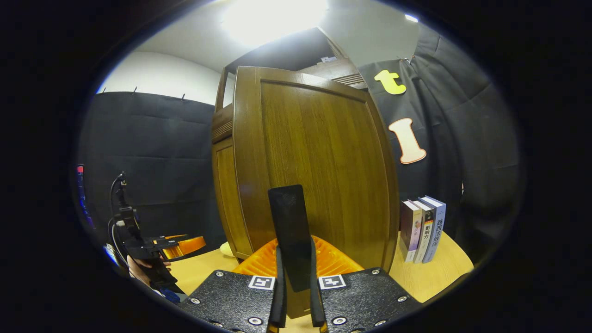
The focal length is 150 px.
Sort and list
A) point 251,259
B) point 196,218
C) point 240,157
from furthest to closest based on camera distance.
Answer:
point 196,218, point 240,157, point 251,259

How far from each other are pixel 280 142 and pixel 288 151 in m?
0.015

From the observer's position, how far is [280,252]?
0.345 feet

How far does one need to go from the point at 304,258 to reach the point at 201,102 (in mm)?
1729

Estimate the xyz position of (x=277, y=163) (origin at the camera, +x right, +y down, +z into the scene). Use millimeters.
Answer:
(-20, -8, 152)

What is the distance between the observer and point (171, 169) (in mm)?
896

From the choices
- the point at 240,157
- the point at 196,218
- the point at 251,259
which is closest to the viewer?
the point at 251,259

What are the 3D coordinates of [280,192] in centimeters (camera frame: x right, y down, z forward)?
(-1.3, 2.0, 11.8)

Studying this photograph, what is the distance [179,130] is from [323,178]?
143.2 centimetres

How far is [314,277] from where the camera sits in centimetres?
7.0

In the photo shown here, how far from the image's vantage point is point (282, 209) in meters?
0.117

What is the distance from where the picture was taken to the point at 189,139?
106.5 cm

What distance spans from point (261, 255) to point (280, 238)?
24mm

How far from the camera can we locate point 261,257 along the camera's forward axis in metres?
0.095

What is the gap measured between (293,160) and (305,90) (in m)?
0.112

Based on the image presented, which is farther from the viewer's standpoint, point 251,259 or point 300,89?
point 300,89

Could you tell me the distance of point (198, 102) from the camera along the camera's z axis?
1.148 meters

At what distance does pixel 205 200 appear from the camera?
108.4cm

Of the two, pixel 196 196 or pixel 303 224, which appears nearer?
pixel 303 224

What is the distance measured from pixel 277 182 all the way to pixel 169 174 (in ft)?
4.087

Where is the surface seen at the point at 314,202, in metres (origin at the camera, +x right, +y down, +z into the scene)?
(0.019, 0.039, 0.156)

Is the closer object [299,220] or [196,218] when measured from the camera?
[299,220]

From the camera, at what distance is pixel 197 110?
1140 millimetres
